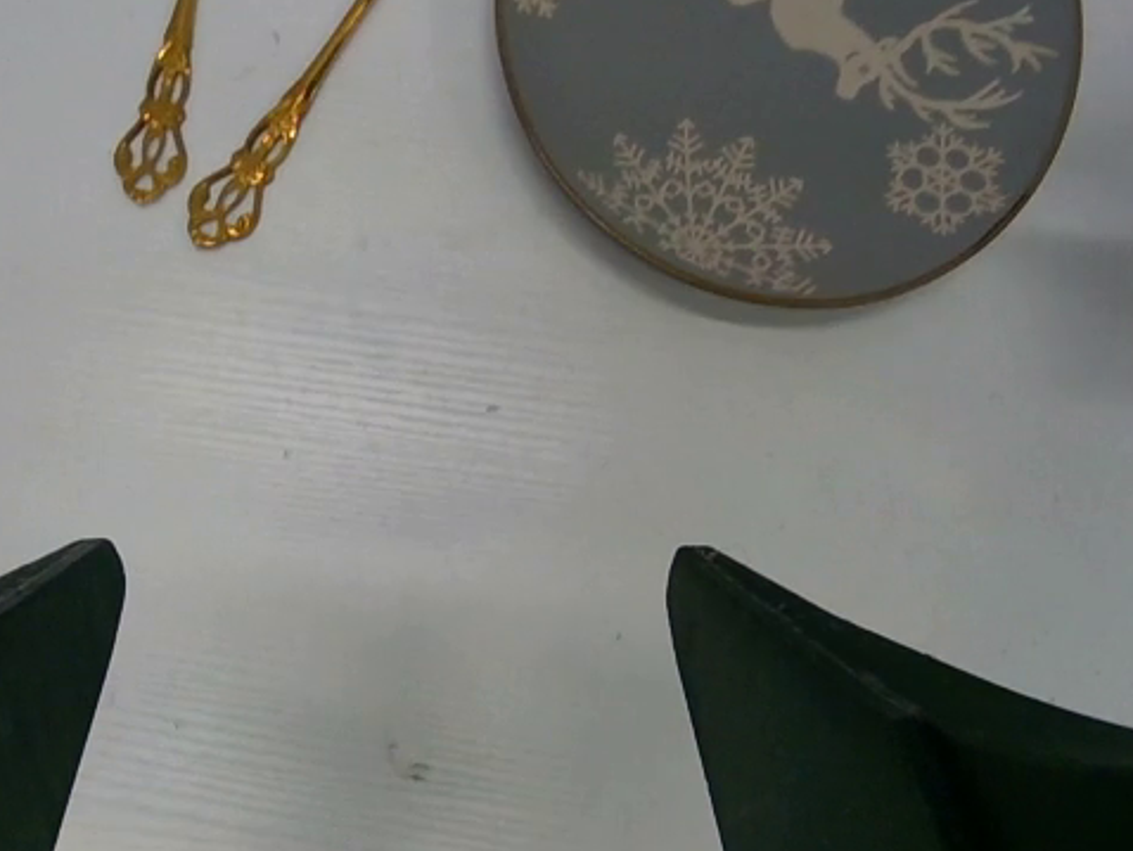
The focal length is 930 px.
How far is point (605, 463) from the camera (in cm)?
33.0
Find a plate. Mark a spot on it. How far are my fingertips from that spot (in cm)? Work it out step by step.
Where the fingertips would meet: pixel (395, 561), depth ≈ 14.9 cm
Plate: pixel (788, 86), depth ≈ 33.7 cm
Forward = object depth − fingertip depth = 33.7 − 14.9 = 18.8 cm
Right of the fingertips ≈ 13.7 cm
Down from the fingertips ≈ -15.2 cm
Distance = √(forward² + right² + down²) = √(18.8² + 13.7² + (-15.2)²) = 27.8 cm
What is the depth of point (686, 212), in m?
0.33
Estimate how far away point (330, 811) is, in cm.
31.8
